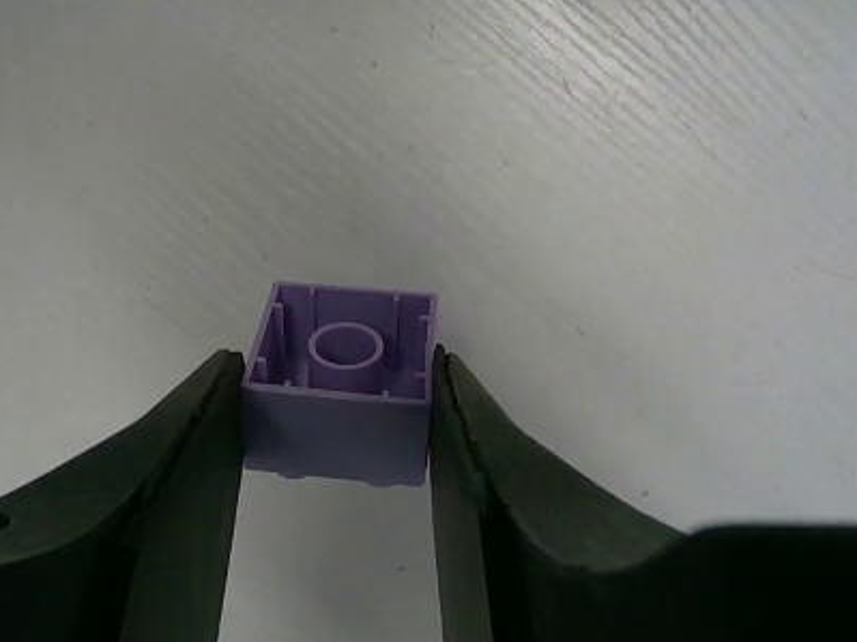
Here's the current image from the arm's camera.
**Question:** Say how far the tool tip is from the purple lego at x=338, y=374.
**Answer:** 6 mm

